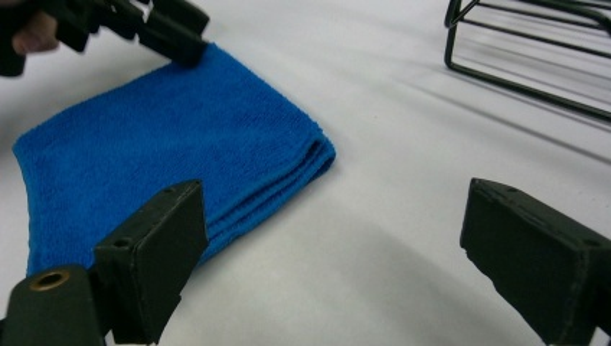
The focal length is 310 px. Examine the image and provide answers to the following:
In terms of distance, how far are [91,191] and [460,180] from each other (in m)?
0.202

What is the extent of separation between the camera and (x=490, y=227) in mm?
83

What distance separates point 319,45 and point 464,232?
19.0cm

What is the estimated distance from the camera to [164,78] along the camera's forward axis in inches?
9.33

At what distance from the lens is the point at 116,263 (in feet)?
0.202

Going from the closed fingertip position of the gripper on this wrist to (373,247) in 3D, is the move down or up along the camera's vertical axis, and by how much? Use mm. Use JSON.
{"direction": "down", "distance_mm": 27}

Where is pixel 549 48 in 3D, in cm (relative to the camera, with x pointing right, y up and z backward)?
(15.2, 7.7, -19.3)

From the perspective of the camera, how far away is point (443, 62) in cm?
20.3

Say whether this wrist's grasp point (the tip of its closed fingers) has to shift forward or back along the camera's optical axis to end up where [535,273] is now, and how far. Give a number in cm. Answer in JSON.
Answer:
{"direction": "back", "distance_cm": 4.2}

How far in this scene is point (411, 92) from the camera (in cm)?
19.3

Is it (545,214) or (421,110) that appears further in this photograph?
(421,110)

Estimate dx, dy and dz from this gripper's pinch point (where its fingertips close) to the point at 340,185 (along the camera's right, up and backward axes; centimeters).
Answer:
(1.0, 0.0, -5.2)

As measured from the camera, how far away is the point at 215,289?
5.70 inches

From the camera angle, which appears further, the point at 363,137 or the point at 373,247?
the point at 363,137

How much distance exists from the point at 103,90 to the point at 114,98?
0.155 ft

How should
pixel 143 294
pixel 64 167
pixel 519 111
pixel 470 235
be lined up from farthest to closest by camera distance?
pixel 64 167 > pixel 519 111 > pixel 470 235 > pixel 143 294

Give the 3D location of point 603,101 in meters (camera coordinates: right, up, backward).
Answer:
(0.157, 0.037, -0.164)

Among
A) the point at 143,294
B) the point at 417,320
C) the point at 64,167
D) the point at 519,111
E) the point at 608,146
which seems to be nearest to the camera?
the point at 143,294

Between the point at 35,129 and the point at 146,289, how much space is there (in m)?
0.227

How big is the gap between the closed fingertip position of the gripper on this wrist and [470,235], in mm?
46

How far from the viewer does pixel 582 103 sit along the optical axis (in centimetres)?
16.5

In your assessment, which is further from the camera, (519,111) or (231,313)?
(519,111)

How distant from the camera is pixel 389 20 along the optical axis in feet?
0.792

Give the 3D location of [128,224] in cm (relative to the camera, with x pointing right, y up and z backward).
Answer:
(-4.0, -1.2, -7.1)

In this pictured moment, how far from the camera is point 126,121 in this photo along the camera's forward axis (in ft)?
0.703

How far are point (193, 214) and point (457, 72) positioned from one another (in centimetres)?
18.3

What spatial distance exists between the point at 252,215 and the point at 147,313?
0.311 feet
